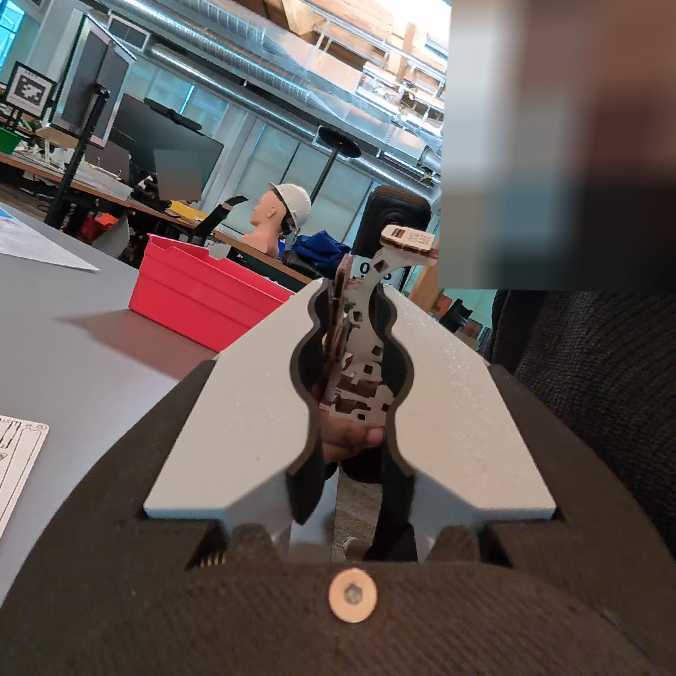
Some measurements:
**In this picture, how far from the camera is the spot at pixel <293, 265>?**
1.87 metres

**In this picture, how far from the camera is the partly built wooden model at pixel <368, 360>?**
0.16 metres

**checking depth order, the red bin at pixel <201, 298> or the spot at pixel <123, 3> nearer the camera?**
The red bin at pixel <201, 298>

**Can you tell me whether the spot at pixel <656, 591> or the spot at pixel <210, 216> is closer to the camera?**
The spot at pixel <656, 591>

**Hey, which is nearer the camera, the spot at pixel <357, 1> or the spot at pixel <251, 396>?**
The spot at pixel <251, 396>

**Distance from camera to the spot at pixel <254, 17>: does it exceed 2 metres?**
Yes

